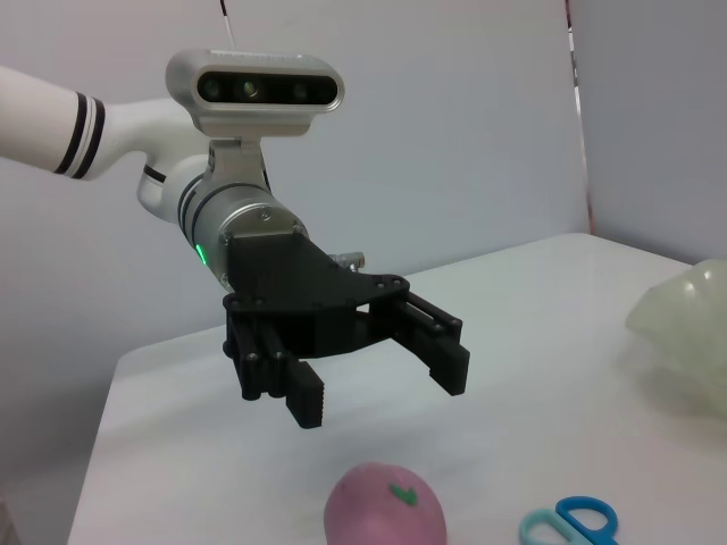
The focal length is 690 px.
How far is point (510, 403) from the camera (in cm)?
50.8
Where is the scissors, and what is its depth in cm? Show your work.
Location: (559, 519)
Edge pixels: (523, 520), (617, 520)
Size in pixels = 617 − 523 = 94 px
Actual size ≈ 4.8 cm
Distance from the camera = focal length × actual size ÷ size in pixels = 690 × 4.8 ÷ 94 = 35.2 cm
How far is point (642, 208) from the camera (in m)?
0.79
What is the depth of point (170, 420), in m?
0.59
